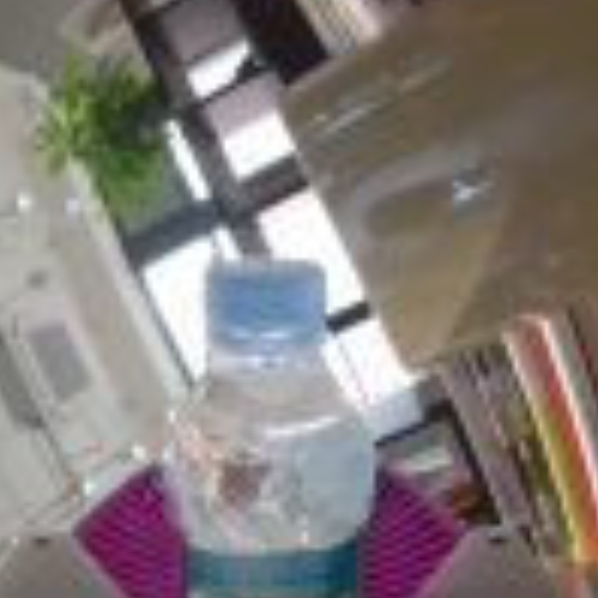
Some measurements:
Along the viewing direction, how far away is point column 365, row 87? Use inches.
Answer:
4.2 inches
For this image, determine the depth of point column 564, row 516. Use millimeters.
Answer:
331 millimeters
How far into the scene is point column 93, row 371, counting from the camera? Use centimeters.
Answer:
388.2 centimeters
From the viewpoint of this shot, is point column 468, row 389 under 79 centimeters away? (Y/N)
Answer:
Y
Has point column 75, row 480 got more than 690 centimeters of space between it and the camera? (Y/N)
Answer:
N
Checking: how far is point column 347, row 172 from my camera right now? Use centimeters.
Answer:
10.4 centimeters
